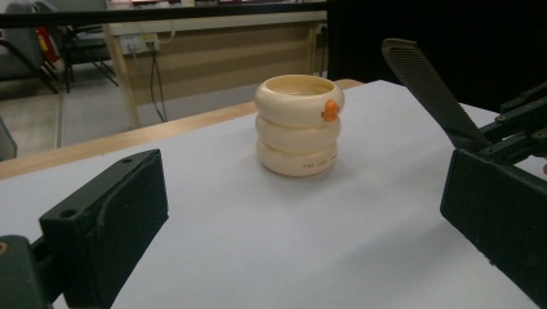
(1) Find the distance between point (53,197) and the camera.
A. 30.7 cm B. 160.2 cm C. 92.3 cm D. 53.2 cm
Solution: A.
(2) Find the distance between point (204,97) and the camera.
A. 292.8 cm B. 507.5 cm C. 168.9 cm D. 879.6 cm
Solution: C.
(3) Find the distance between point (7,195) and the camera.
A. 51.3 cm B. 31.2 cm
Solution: B.
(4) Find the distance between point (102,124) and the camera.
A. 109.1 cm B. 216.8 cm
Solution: B.
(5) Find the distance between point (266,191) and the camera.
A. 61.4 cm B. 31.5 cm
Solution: B.
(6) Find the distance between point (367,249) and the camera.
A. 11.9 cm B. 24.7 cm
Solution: B.
